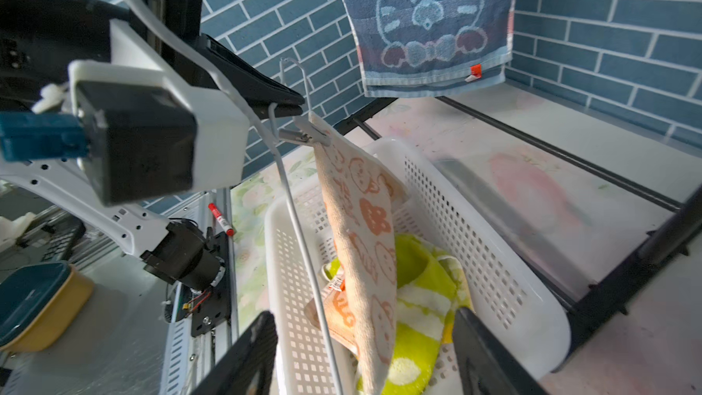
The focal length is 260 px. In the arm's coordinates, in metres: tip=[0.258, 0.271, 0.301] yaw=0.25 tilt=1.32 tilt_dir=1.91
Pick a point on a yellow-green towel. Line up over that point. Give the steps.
Yellow-green towel: pixel (421, 283)
Where the gripper would land: below the picture
Error right in the picture: about 0.004 m
Error up in the picture: about 0.117 m
Picture right, in the arm's axes = (cos(yaw), sin(yaw)) = (cos(0.25), sin(0.25)) = (0.969, 0.247)
Picture up, in the arm's axes = (-sin(yaw), cos(yaw)) = (-0.247, 0.969)
Move = error right * picture right + error up * picture up = 0.004 * (0.969, 0.247) + 0.117 * (-0.247, 0.969) = (-0.025, 0.114) m
Target = tip + move = (0.258, 0.271) + (-0.025, 0.114) = (0.233, 0.385) m
Length of the move = sqrt((-0.025)^2 + 0.114^2) = 0.117 m
Lined up before the move (within 0.02 m)? 0.117 >= 0.02, so no
